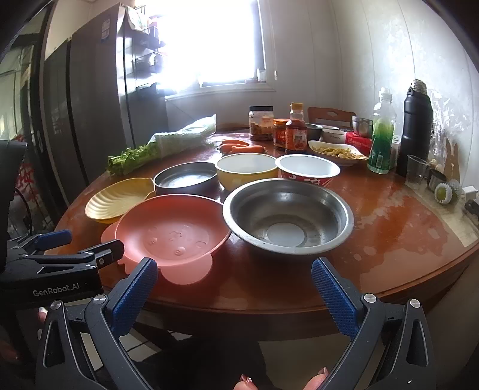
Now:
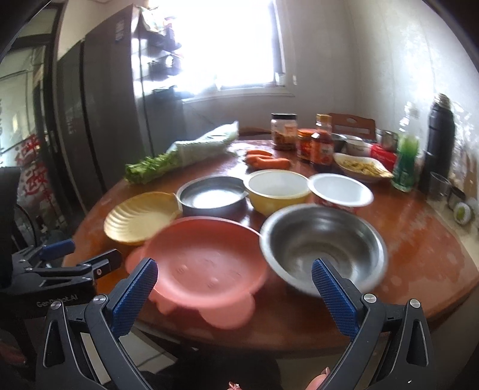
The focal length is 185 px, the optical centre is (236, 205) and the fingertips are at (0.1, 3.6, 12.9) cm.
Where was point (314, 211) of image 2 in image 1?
[279, 184]
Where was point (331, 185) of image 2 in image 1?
[299, 163]
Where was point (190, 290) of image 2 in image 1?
[158, 258]
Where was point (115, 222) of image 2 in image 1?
[96, 206]
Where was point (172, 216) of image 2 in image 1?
[147, 196]
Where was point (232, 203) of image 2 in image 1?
[202, 182]
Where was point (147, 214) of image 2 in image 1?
[126, 198]
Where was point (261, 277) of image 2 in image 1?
[223, 241]
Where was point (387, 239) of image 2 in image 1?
[360, 213]
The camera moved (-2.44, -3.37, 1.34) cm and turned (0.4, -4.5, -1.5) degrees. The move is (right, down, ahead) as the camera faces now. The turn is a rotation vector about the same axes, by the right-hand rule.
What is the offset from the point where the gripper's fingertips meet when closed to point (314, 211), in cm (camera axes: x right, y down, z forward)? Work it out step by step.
Match in image 1: (279, 184)
Lens distortion: small
With the camera's turn undone = (279, 184) rotated by (-0.4, 4.5, 1.5) degrees = (295, 186)
Shift in y = 186 − 211 = -25 px
Pixels from centre = 186 − 205 = -19 px
Depth = (focal length × move down − pixels from centre × move ahead) ÷ shift = (185 × (-3.37) − (-19) × 1.34) ÷ (-25) = (-623.45 − (-25.46)) ÷ (-25) = -597.99 ÷ (-25) = 23.9 cm
Right of the camera ≈ 10.7 cm
Down from the camera ≈ 0.8 cm
From the fingertips = (right, down, depth) − fingertips = (10.7, 0.8, 23.9) − (0.1, 3.6, 12.9) = (10.6, -2.8, 11.0) cm
Would the fingertips close on that exact spot? no
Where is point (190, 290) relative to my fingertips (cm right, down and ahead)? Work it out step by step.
Match in image 1: (158, 258)
Lens distortion: too large to triangulate
Depth ≈ 18.2 cm
Right of the camera ≈ -5.0 cm
Down from the camera ≈ 9.3 cm
From the fingertips = (right, down, depth) − fingertips = (-5.0, 9.3, 18.2) − (0.1, 3.6, 12.9) = (-5.1, 5.7, 5.3) cm
Would the fingertips close on that exact spot? no
